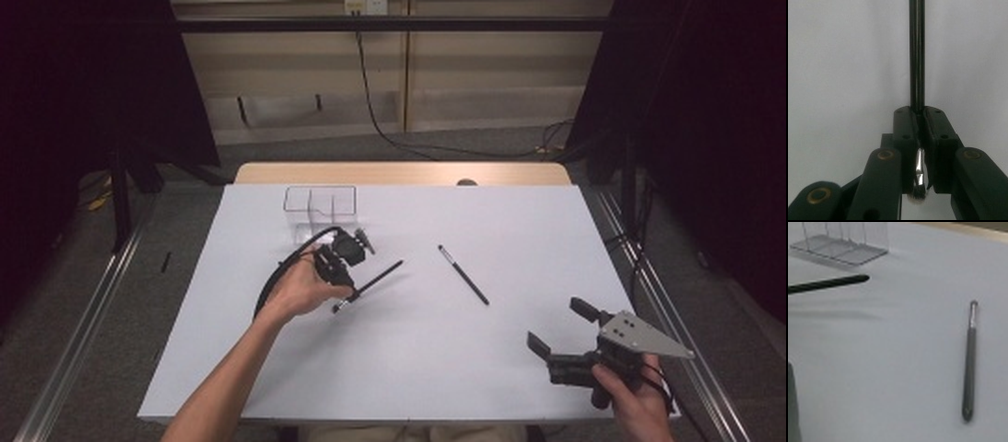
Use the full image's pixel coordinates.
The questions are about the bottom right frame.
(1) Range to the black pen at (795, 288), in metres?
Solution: 0.383 metres
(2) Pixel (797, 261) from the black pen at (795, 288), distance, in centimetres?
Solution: 11.2 centimetres
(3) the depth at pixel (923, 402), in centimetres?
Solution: 25.0 centimetres
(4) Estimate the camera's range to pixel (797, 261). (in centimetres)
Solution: 48.4 centimetres
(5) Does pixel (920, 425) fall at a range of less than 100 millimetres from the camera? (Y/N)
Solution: N
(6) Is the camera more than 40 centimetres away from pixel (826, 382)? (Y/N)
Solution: N
